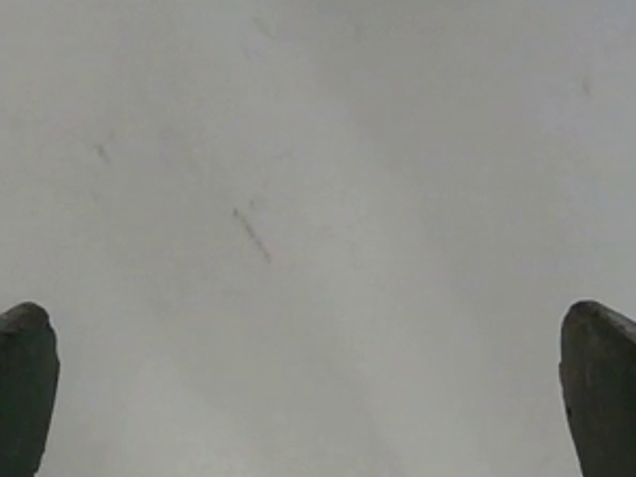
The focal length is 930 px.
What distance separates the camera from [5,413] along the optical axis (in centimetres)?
12.5

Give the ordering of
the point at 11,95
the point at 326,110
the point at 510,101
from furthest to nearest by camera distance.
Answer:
the point at 11,95 → the point at 326,110 → the point at 510,101

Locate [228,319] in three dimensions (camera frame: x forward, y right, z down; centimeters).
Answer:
(38.8, -3.8, 3.4)

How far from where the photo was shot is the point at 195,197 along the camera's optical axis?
372 mm

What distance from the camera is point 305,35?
1.099 feet

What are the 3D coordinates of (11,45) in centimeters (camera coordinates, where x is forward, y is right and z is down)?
(37.4, -12.6, -7.9)

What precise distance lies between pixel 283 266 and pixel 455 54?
4.31 inches

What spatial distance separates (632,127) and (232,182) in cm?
15.1

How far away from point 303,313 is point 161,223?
0.069 metres

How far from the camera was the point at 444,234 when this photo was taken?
1.133ft

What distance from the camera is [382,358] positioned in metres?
0.372

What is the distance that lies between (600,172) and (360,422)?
0.143 metres

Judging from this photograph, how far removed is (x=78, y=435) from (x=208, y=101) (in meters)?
0.181

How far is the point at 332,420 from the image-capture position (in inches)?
15.32

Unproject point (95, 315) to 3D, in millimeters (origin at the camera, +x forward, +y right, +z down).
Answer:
(409, -99, 34)

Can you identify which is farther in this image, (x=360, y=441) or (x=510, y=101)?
(x=360, y=441)

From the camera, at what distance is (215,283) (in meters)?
0.384

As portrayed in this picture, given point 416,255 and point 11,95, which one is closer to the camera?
point 416,255

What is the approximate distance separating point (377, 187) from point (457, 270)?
4.3 centimetres

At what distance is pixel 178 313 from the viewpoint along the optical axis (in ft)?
1.295

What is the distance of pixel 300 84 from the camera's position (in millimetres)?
342

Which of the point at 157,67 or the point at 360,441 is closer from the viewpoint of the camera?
the point at 157,67

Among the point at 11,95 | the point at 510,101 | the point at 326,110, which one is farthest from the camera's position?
the point at 11,95
